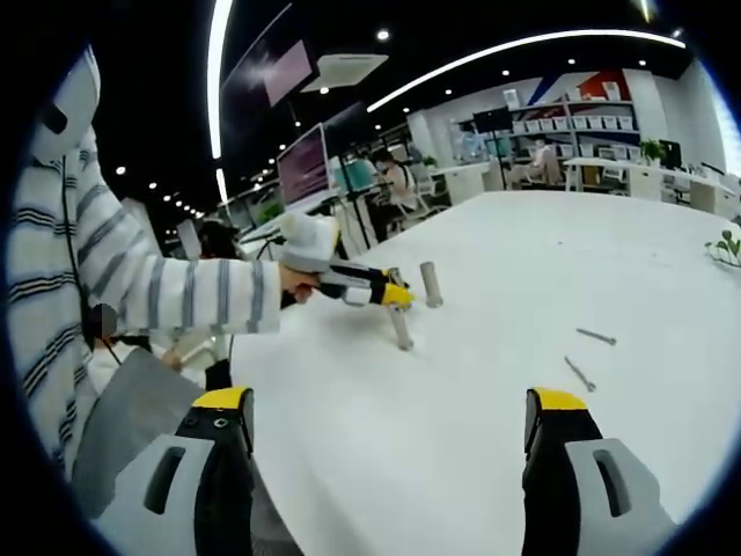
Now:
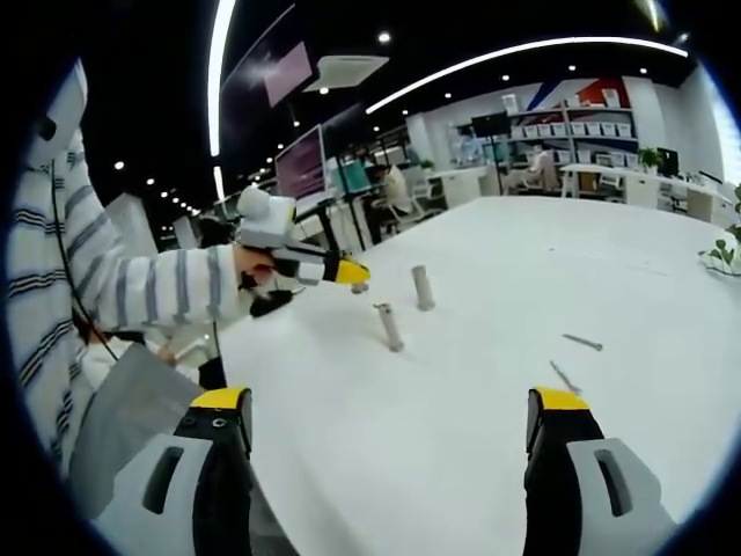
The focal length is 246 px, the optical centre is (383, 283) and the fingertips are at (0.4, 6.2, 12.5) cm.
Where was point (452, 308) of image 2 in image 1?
[460, 304]
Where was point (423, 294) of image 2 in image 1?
[431, 291]
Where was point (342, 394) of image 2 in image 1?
[350, 394]
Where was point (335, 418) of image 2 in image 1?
[343, 419]
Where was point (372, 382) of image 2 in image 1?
[381, 382]
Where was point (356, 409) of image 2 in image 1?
[364, 410]
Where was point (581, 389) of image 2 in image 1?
[595, 385]
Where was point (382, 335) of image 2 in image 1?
[391, 333]
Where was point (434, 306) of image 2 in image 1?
[443, 303]
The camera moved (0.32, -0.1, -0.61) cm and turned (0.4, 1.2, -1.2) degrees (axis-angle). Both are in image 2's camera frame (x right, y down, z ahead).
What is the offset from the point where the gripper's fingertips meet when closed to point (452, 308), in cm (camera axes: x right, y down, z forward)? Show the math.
Same point in image 1: (460, 304)
Lens distortion: small
Without the rotation = (460, 304) rotated by (-0.4, -1.2, 1.2) degrees = (454, 307)
Disparity in x = 454 - 452 = 2 px, too small to triangulate
Depth ~ 34.5 cm
Right of the camera ~ 10.0 cm
Down from the camera ~ 3.7 cm
Offset = (right, down, depth) - fingertips = (10.0, 3.7, 34.5) - (0.4, 6.2, 12.5) = (9.6, -2.5, 22.0) cm
Would closing now pinch that exact spot? no
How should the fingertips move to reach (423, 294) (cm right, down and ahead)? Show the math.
Same point in image 1: (431, 291)
Lens distortion: small
Without the rotation = (431, 291) rotated by (-0.4, -1.2, 1.2) degrees = (425, 294)
Disparity in x = 425 - 423 = 2 px, too small to triangulate
Depth ~ 35.3 cm
Right of the camera = (x - centre x) * depth / focal length = (423 - 383) * 35.3 / 246 = 5.7 cm
Down from the camera = (y - centre y) * depth / focal length = (294 - 283) * 35.3 / 246 = 1.6 cm
Offset = (right, down, depth) - fingertips = (5.7, 1.6, 35.3) - (0.4, 6.2, 12.5) = (5.3, -4.6, 22.8) cm
Would closing now pinch that exact spot? no
